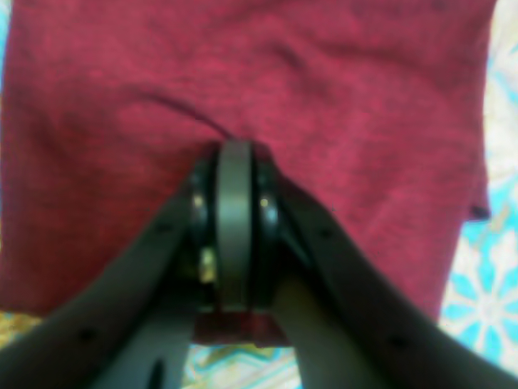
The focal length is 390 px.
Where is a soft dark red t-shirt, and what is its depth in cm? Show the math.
Pixel: (299, 43)
Edges: (0, 124), (482, 127)
Size in the image = sqrt((482 - 0)**2 + (127 - 124)**2) = 482 px
True size ~ 20.6 cm
Depth = focal length * true size / size in the image = 390 * 20.6 / 482 = 16.7 cm
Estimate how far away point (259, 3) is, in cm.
16.9
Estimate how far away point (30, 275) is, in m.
0.16
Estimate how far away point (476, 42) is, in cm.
17.0
